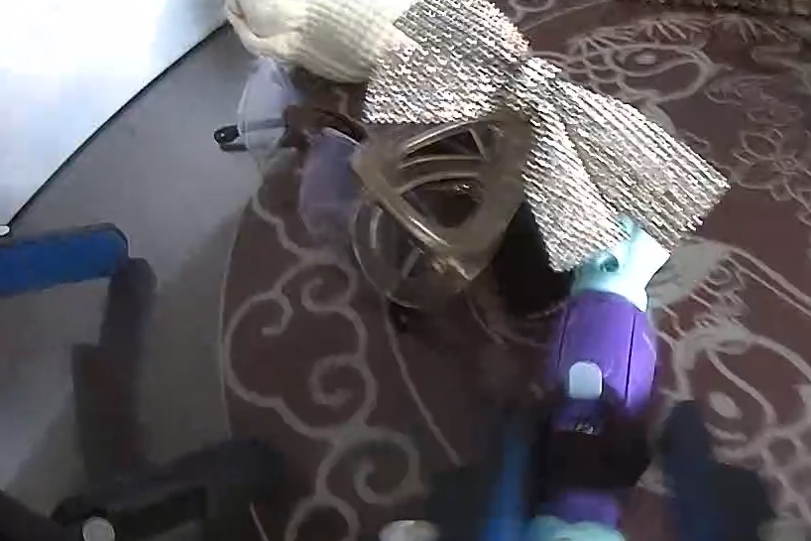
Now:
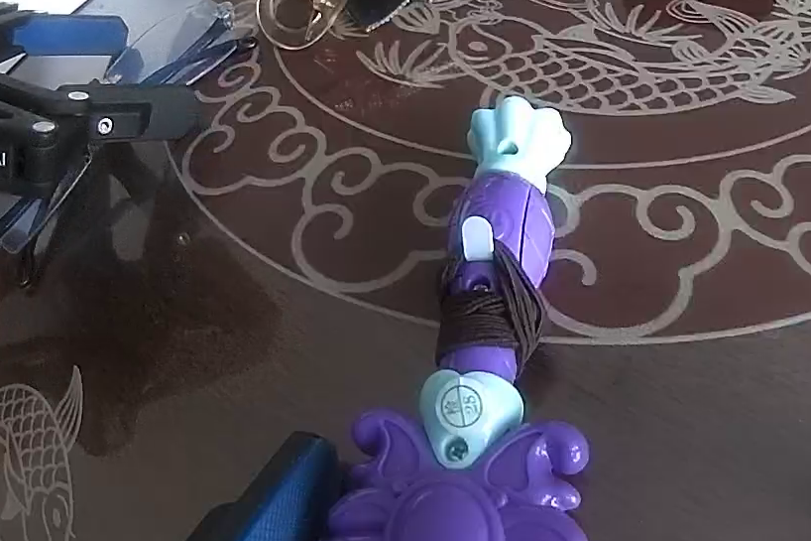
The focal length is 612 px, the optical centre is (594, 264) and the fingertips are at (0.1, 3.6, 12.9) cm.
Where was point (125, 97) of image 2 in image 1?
[167, 488]
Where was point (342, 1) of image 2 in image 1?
[487, 255]
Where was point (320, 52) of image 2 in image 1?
[460, 348]
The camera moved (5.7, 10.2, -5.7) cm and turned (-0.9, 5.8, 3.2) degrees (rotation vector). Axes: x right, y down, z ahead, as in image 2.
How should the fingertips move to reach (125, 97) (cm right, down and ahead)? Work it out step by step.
In image 1: (167, 488)
Lens distortion: too large to triangulate
Depth: about 14.3 cm
Right of the camera: about -14.5 cm
Down from the camera: about -5.2 cm
Offset = (right, down, depth) - fingertips = (-14.5, -5.2, 14.3) - (0.1, 3.6, 12.9) = (-14.6, -8.8, 1.4) cm
Between the fingers? no
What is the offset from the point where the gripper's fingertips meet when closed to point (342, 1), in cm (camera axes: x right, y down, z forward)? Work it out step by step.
In image 1: (487, 255)
Lens distortion: too large to triangulate
Depth: about 20.2 cm
Right of the camera: about -9.5 cm
Down from the camera: about -9.9 cm
Offset = (right, down, depth) - fingertips = (-9.5, -9.9, 20.2) - (0.1, 3.6, 12.9) = (-9.6, -13.5, 7.3) cm
Between the fingers? no
